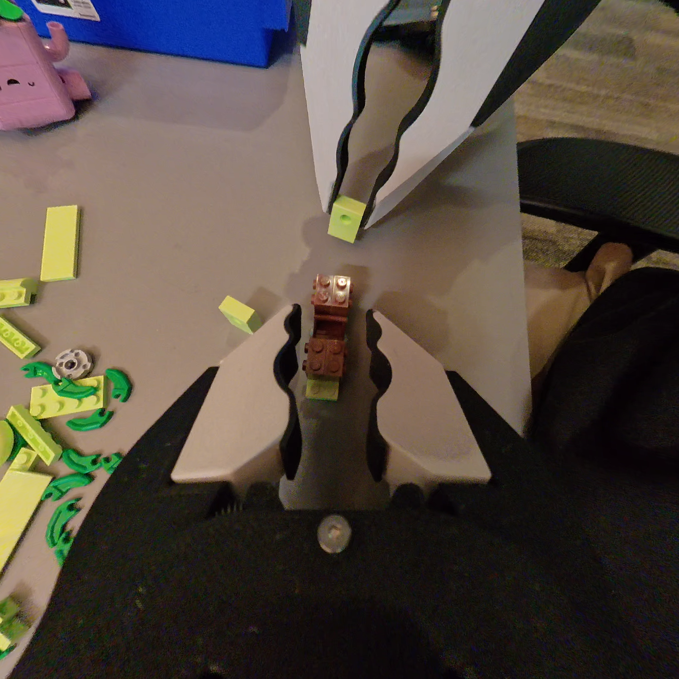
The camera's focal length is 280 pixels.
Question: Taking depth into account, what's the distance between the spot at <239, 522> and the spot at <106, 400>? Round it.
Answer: 13 cm

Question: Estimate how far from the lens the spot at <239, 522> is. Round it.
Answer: 5 cm

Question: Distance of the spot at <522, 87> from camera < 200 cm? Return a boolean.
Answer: true

